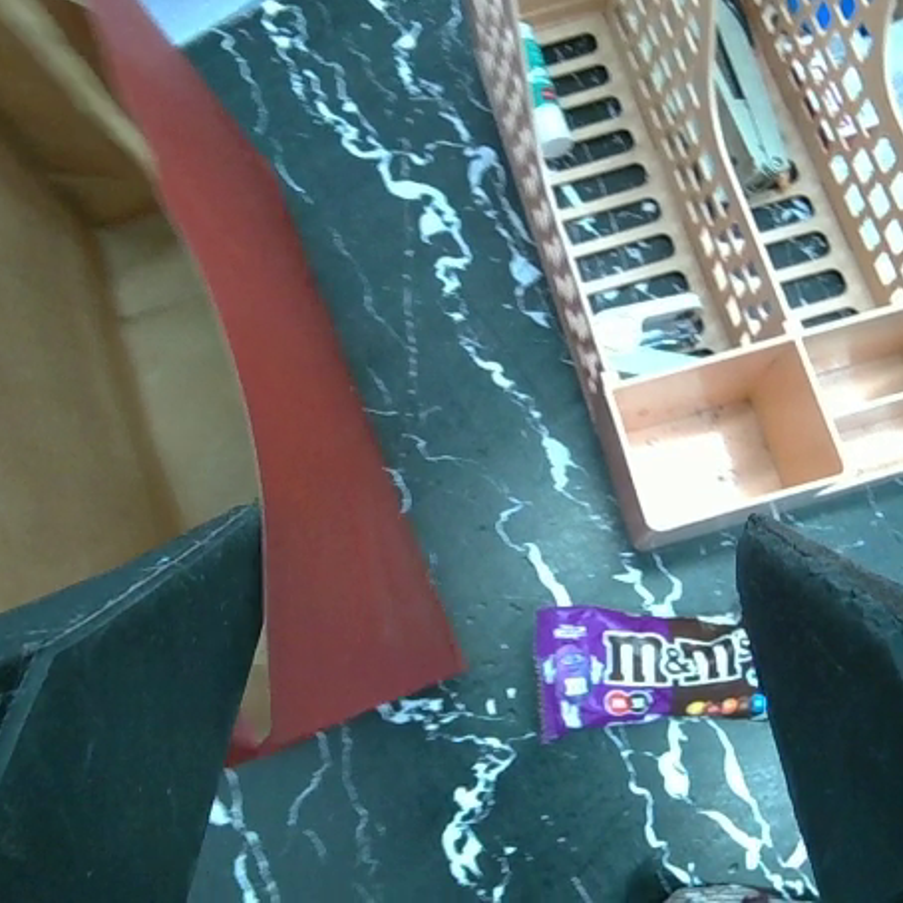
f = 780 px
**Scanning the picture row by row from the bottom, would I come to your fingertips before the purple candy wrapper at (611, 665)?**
No.

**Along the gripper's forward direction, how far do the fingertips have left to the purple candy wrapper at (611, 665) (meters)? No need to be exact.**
0.07 m.

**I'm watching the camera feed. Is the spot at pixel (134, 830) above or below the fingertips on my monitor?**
Below.

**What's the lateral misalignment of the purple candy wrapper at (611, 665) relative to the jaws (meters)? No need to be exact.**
Right 0.05 m.

